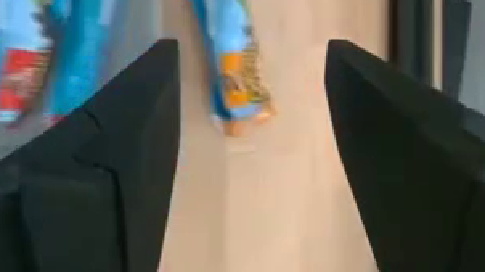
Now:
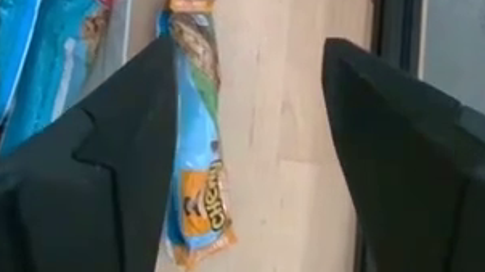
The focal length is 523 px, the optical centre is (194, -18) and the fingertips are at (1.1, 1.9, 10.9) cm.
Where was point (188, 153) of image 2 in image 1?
[223, 39]
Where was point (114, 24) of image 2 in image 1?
out of view
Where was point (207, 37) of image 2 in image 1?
out of view
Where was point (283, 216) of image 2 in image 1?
[316, 90]
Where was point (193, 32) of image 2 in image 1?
out of view
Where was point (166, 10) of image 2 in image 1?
out of view
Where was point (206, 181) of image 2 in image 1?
[242, 61]
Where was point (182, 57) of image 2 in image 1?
out of view
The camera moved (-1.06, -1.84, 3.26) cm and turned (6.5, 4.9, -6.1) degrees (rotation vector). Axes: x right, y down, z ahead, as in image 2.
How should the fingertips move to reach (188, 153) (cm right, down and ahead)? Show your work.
Same point in image 1: (223, 39)
Lens distortion: small
With the camera's turn undone = (223, 39) rotated by (-6.5, -4.9, 6.1) degrees = (169, 100)
Shift in y = 100 - 153 = -53 px
Pixels from centre = 100 - (-18) = 118 px
Depth = (focal length · move down - pixels from centre · move ahead) / shift = (523 · (-1.84) - 118 · 3.26) / (-53) = (-962.32 - 384.68) / (-53) = -1347 / (-53) = 25.4 cm
Right of the camera = (x - centre x) · depth / focal length = (188 - 194) · 25.4 / 523 = -0.3 cm
Down from the camera = (y - centre y) · depth / focal length = (153 - (-18)) · 25.4 / 523 = 8.3 cm
Offset = (right, down, depth) - fingertips = (-0.3, 8.3, 25.4) - (1.1, 1.9, 10.9) = (-1.4, 6.4, 14.5) cm
Between the fingers? no
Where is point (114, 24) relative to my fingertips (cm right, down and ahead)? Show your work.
Same point in image 1: out of view, so can't triangulate
Depth ≈ 25.1 cm
Right of the camera = (x - centre x) · depth / focal length = (114 - 194) · 25.1 / 523 = -3.8 cm
Down from the camera = (y - centre y) · depth / focal length = (24 - (-18)) · 25.1 / 523 = 2.0 cm
Offset = (right, down, depth) - fingertips = (-3.8, 2.0, 25.1) - (1.1, 1.9, 10.9) = (-4.9, 0.1, 14.2) cm
Between the fingers? no
